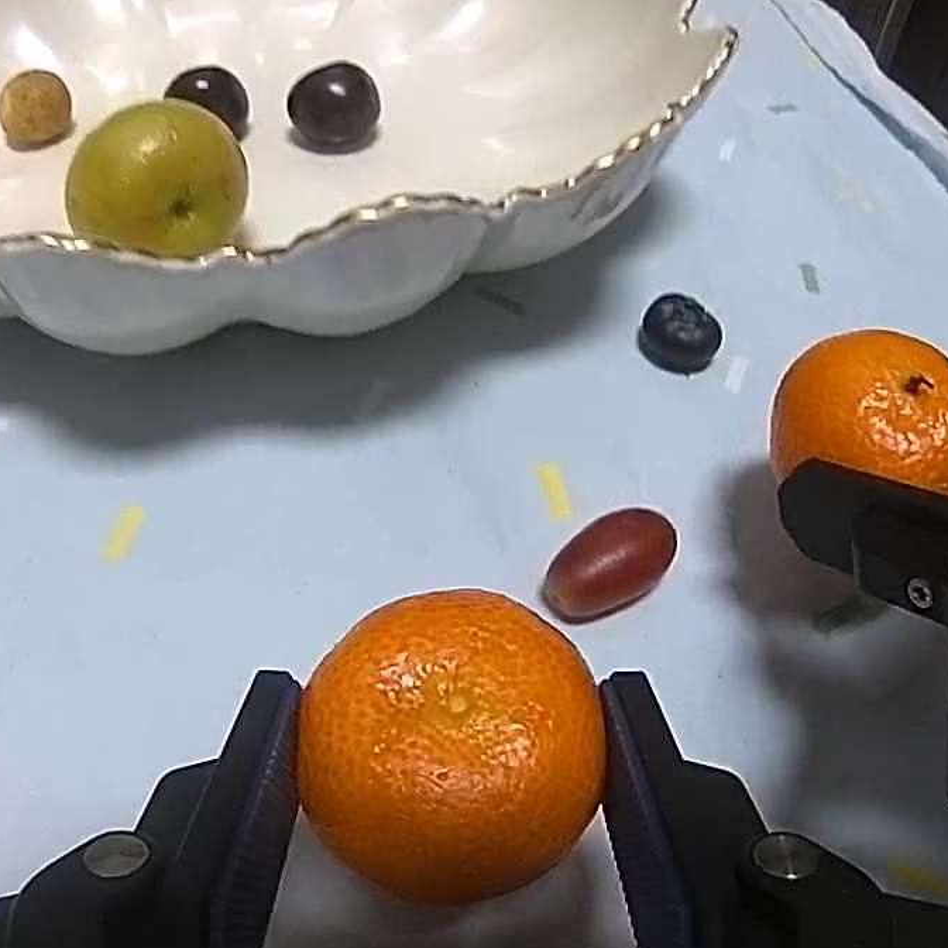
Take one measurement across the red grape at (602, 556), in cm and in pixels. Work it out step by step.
Real span ≈ 1.9 cm
Edges: (583, 529), (635, 603)
Span in the image = sqrt((635 - 583)^2 + (603 - 529)^2) = 90 px
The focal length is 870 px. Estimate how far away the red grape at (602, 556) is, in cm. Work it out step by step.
Depth = focal length * real span / span in the image = 870 * 1.9 / 90 = 18.4 cm
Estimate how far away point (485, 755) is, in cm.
9.9
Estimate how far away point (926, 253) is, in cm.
25.9
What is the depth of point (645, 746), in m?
0.094
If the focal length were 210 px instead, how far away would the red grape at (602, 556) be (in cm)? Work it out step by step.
Depth = focal length * real span / span in the image = 210 * 1.9 / 90 = 4.4 cm
